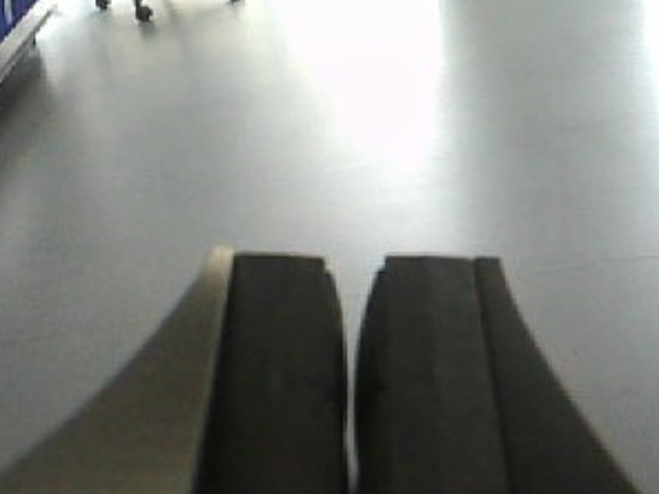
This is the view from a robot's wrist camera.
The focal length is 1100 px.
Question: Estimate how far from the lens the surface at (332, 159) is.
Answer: Close to 102.8 in.

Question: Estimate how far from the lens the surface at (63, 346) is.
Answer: Close to 80.8 in.

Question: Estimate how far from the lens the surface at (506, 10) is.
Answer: Close to 136.4 in.

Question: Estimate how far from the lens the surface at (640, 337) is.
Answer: Close to 70.2 in.

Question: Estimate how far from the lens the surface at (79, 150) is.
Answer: Close to 115.7 in.

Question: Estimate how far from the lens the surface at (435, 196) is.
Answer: Close to 92.0 in.

